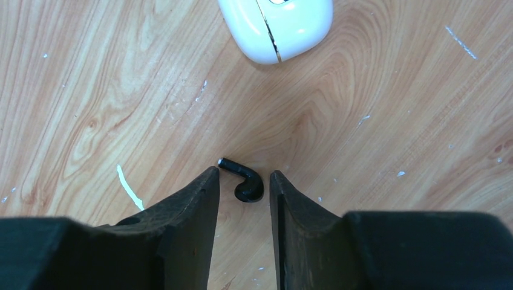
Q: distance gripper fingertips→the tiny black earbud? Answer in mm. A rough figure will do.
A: 10 millimeters
